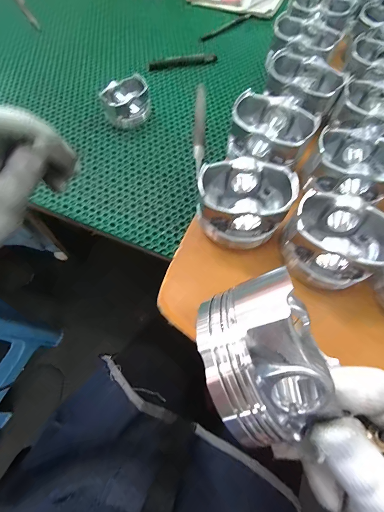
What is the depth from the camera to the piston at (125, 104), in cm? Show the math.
Edges: (120, 80), (134, 128)
Physical size across the view ~ 9.0 cm
Size in the image = sqrt((134 - 120)**2 + (128 - 80)**2) = 50 px
Focal length ~ 260 px
Depth = focal length * physical size / size in the image = 260 * 9.0 / 50 = 46.8 cm
